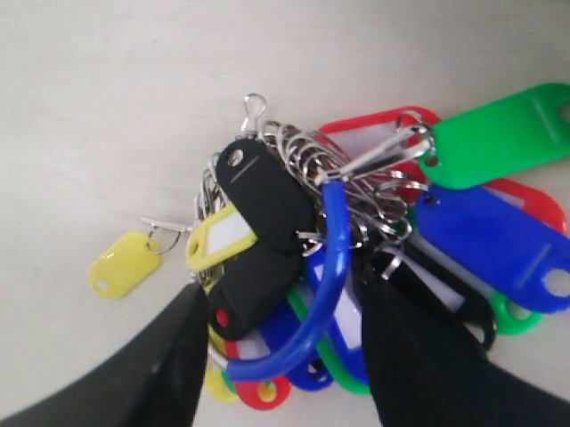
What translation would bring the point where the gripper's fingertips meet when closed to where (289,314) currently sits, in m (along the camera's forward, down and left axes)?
(0.033, 0.010, -0.002)

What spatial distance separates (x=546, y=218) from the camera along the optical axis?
0.123m

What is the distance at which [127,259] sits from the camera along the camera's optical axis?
21.8cm

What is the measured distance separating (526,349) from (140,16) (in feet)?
0.849

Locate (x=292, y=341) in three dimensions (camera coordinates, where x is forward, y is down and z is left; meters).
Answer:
(0.137, 0.045, -0.003)

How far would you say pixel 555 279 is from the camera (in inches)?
4.71

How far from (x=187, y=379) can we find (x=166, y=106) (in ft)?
0.558

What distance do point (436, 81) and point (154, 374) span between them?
13.0cm

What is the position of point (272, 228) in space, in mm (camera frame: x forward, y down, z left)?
(147, 11, 4)

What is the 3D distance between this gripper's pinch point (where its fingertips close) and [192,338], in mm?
29

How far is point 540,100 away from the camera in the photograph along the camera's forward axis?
0.127 meters

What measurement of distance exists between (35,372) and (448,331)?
247mm

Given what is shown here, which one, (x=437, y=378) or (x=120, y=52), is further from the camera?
(x=120, y=52)

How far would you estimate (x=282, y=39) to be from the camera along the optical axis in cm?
19.9

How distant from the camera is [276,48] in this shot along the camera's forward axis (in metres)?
0.200

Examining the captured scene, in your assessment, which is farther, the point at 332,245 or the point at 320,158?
the point at 320,158

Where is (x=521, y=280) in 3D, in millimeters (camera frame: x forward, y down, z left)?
(120, 23, -64)

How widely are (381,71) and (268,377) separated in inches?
4.59

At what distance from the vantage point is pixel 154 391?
71 millimetres

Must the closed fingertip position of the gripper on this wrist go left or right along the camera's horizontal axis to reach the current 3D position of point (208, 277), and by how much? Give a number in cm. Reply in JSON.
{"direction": "left", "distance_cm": 3.0}

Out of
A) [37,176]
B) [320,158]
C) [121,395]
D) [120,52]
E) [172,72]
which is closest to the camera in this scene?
[121,395]

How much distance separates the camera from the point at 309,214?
142 millimetres

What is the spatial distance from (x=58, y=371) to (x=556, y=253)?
25.4 cm

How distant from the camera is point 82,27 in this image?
0.999 ft

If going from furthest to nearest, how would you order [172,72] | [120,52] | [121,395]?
[120,52]
[172,72]
[121,395]

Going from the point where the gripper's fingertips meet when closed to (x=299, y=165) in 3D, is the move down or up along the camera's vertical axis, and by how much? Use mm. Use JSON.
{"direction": "up", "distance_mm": 42}

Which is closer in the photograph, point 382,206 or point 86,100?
point 382,206
